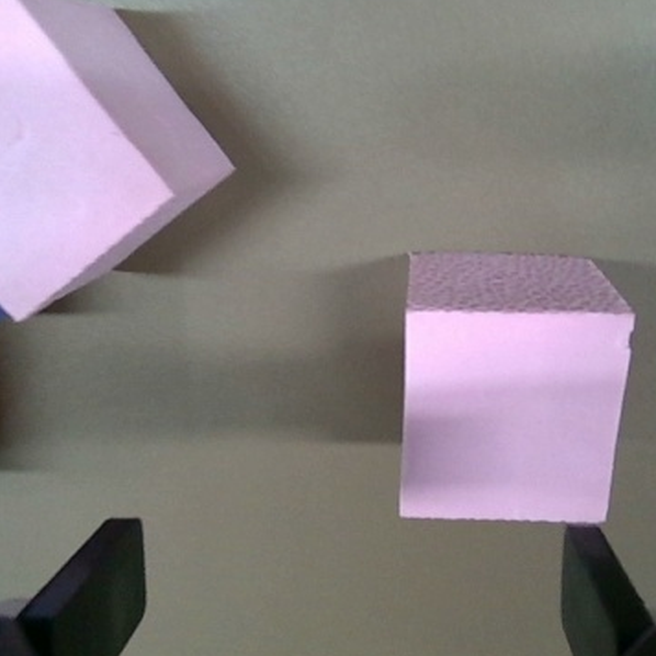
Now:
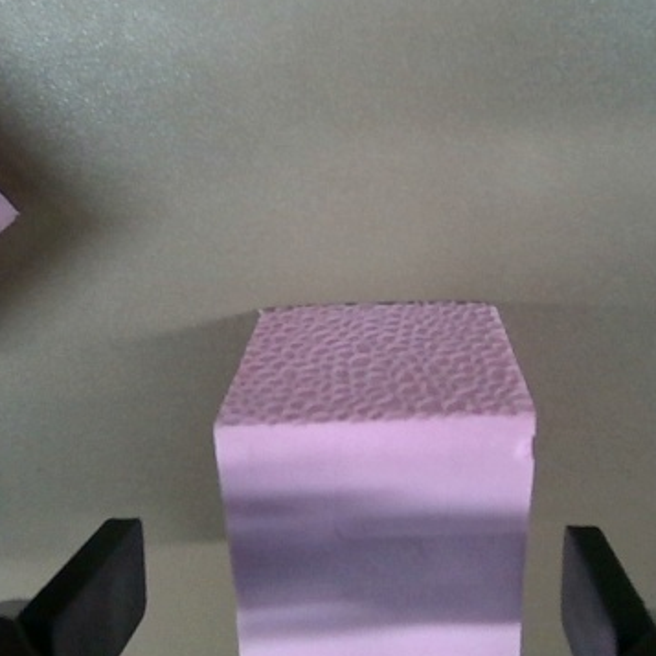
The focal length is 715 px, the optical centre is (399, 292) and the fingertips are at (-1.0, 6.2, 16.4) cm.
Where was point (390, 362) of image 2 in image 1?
[521, 285]
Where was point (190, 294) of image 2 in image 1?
[355, 239]
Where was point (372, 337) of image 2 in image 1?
[502, 271]
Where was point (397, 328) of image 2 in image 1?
[519, 267]
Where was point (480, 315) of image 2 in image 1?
[580, 263]
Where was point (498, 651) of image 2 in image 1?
[593, 499]
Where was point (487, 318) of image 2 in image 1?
[586, 265]
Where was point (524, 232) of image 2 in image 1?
[615, 206]
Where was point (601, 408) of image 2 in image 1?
out of view
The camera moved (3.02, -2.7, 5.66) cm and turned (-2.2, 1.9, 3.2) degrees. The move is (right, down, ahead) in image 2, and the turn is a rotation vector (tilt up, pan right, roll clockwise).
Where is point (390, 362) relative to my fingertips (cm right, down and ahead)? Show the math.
Match in image 1: (521, 285)
Lens distortion: small
Without the rotation = (521, 285) rotated by (2.2, -1.9, -3.2) degrees = (496, 252)
Parallax in y = 252 − 362 = -110 px
Pixels from centre = 252 − 292 = -40 px
Depth = (focal length × move down − pixels from centre × move ahead) / parallax = (715 × (-2.7) − (-40) × 5.66) / (-110) = (-1930.5 − (-226.4)) / (-110) = -1704.1 / (-110) = 15.5 cm
Right of the camera = (x − centre x) × depth / focal length = (390 − 399) × 15.5 / 715 = -0.2 cm
Down from the camera = (y − centre y) × depth / focal length = (362 − 292) × 15.5 / 715 = 1.5 cm
From the fingertips = (right, down, depth) − fingertips = (-0.2, 1.5, 15.5) − (-1.0, 6.2, 16.4) = (0.8, -4.7, -0.9) cm
Would the fingertips close on that exact spot? no
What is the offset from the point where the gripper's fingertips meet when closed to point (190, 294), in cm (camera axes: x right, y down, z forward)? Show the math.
Match in image 1: (355, 239)
Lens distortion: small
Without the rotation = (355, 239) rotated by (2.2, -1.9, -3.2) degrees = (327, 214)
Parallax in x = 327 − 190 = 137 px
Pixels from centre = 327 − 399 = -72 px
Depth = (focal length × move right − pixels from centre × move ahead) / parallax = (715 × 3.02 − (-72) × 5.66) / 137 = (2159.3 − (-407.52)) / 137 = 2566.82 / 137 = 18.7 cm
Right of the camera = (x − centre x) × depth / focal length = (190 − 399) × 18.7 / 715 = -5.5 cm
Down from the camera = (y − centre y) × depth / focal length = (294 − 292) × 18.7 / 715 = 0.1 cm
From the fingertips = (right, down, depth) − fingertips = (-5.5, 0.1, 18.7) − (-1.0, 6.2, 16.4) = (-4.5, -6.1, 2.3) cm
Would the fingertips close on that exact spot? no
